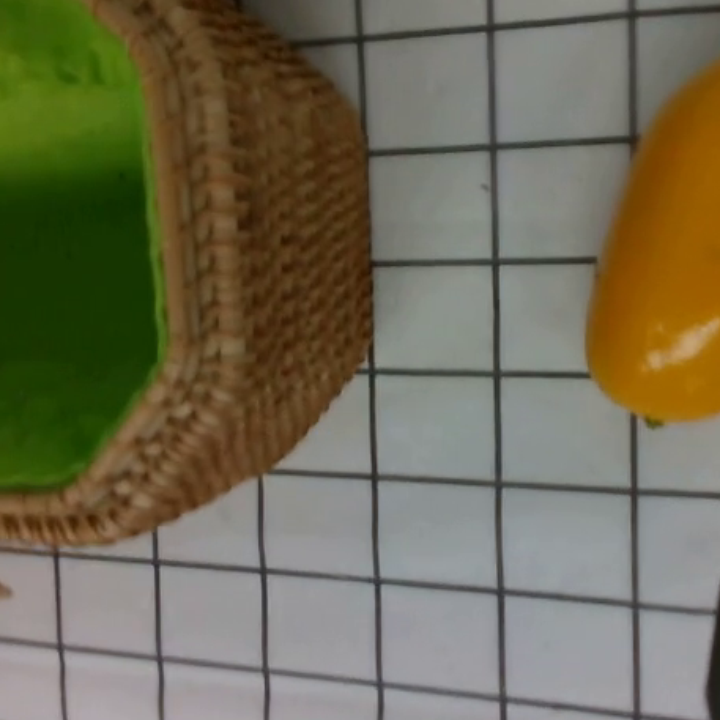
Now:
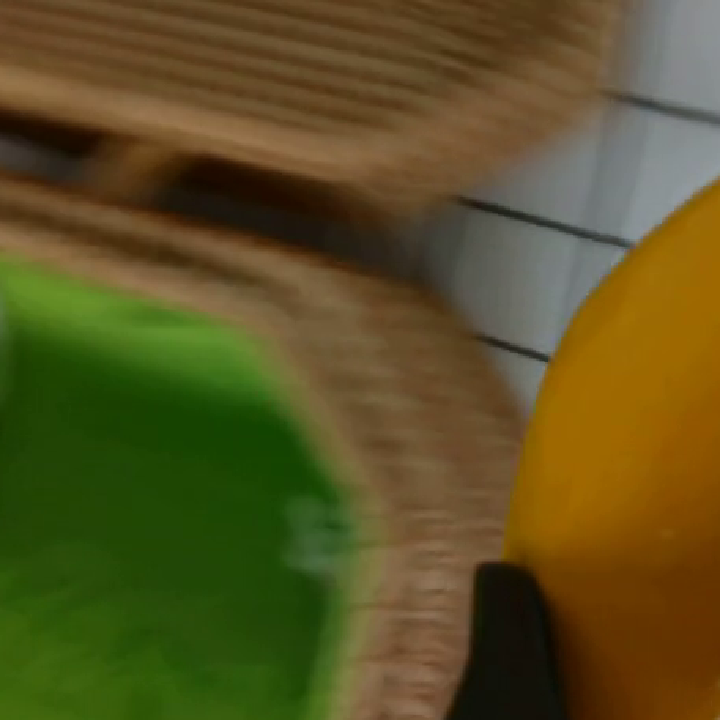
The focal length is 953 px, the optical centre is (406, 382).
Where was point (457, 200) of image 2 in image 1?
out of view
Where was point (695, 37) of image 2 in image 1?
out of view
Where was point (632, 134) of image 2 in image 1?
out of view
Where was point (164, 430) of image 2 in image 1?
out of view
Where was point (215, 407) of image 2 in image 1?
out of view
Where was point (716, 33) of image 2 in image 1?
out of view
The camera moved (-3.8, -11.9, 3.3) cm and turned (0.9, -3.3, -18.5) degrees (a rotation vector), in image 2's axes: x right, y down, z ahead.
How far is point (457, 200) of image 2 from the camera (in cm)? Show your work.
Same point in image 1: out of view, so can't triangulate
Estimated depth: about 31.4 cm
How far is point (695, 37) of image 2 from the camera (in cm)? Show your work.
Same point in image 1: out of view, so can't triangulate
Estimated depth: about 28.9 cm
